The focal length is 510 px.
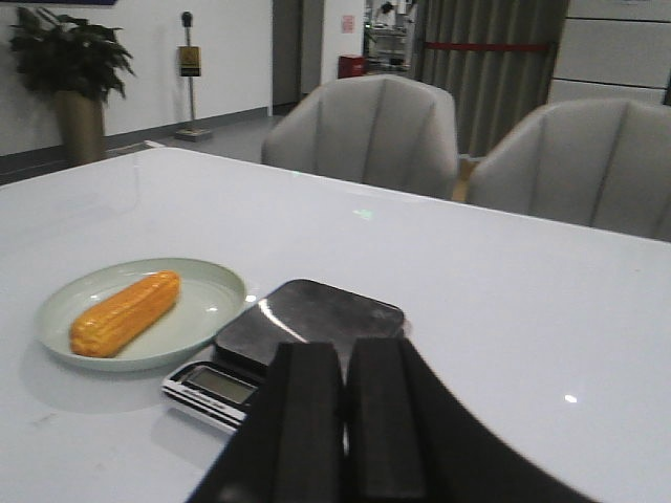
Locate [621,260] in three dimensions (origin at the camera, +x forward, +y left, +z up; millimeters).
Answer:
(710, -394, -29)

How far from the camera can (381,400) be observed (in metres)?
0.09

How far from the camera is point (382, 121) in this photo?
125.8 centimetres

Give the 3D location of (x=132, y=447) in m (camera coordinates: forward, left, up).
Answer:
(0.382, 0.147, -0.153)

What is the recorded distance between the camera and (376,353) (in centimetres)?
10.5

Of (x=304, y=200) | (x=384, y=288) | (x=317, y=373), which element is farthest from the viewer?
(x=304, y=200)

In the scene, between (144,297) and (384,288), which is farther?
(384,288)

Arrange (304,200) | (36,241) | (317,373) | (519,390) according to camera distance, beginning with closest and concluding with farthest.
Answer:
1. (317,373)
2. (519,390)
3. (36,241)
4. (304,200)

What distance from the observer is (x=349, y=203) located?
0.89m

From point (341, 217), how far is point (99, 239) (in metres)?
0.36

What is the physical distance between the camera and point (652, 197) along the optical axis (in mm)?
995

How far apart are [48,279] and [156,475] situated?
0.35m

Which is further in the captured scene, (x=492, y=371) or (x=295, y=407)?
(x=492, y=371)

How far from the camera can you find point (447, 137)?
3.714 ft

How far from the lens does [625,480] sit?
1.205 ft

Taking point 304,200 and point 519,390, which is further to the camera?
point 304,200

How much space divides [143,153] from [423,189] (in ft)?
2.06

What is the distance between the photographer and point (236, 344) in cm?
44.0

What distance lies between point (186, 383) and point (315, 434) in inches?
14.26

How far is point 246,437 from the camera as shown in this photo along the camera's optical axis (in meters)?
0.08

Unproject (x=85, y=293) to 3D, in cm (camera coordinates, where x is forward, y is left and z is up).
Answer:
(55.1, 26.2, -5.8)

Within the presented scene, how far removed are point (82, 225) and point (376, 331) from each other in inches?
20.37

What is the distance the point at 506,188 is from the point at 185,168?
2.194 feet
